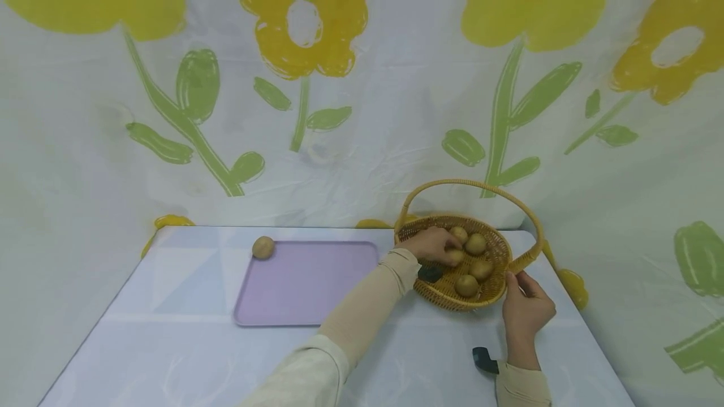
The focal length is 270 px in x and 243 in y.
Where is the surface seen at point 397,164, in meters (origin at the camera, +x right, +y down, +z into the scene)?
(0.074, -0.092, 0.581)

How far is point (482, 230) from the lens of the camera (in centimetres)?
64.3

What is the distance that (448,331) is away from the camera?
0.531 metres

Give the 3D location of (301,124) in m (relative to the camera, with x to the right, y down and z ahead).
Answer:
(-0.122, -0.169, 0.513)

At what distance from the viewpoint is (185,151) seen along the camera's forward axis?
54.0cm

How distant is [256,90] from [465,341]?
0.646m

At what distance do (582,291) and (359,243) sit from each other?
20.42 inches

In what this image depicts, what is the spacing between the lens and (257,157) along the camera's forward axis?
56.1 cm

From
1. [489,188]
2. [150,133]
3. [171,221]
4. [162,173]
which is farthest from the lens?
[171,221]

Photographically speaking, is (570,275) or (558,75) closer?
(558,75)

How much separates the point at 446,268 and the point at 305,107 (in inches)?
19.74

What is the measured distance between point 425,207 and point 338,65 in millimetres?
408

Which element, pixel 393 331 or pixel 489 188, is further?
pixel 393 331

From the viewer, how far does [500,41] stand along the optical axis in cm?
42.1

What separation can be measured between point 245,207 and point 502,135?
61.1cm

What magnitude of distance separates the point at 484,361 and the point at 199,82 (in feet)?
2.425

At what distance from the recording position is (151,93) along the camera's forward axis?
44.0 centimetres

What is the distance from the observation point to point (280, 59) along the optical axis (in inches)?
16.99

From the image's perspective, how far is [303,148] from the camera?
0.555 meters

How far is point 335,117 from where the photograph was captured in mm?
503

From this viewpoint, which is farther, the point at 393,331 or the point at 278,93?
the point at 393,331

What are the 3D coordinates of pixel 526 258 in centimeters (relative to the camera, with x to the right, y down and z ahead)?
(30.0, 11.4, 48.9)

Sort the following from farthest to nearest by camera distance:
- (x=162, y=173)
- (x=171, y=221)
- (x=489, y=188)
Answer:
1. (x=171, y=221)
2. (x=162, y=173)
3. (x=489, y=188)
